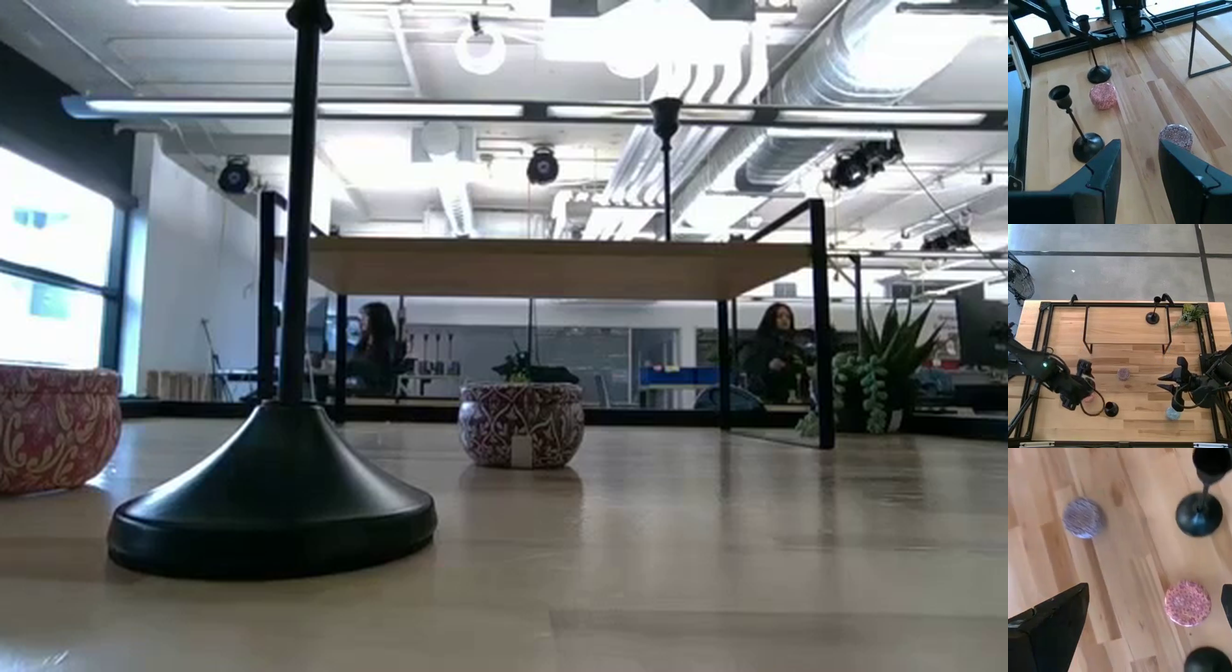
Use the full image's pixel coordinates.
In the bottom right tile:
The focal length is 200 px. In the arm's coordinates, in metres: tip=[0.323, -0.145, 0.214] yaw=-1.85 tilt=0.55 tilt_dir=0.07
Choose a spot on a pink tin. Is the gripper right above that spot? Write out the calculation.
Pink tin: pixel (1187, 602)
Spot straight below the gripper: (1172, 595)
Gap right in the image ≈ 0.020 m
Gap up in the image ≈ -0.009 m
Image right, in the arm's axes = (cos(yaw), sin(yaw)) = (cos(-1.85), sin(-1.85)) = (-0.276, -0.961)
Image up, in the arm's axes = (-sin(yaw), cos(yaw)) = (0.961, -0.276)
Move = gap right × image right + gap up × image up = 0.020 × (-0.276, -0.961) + (-0.009) × (0.961, -0.276) = (-0.014, -0.017) m
Target = tip + move = (0.323, -0.145) + (-0.014, -0.017) = (0.309, -0.162) m
Length of the move = √((-0.014)² + (-0.017)²) = 0.022 m
Lined up (within 0.02 m)? 0.022 ≥ 0.02, so no
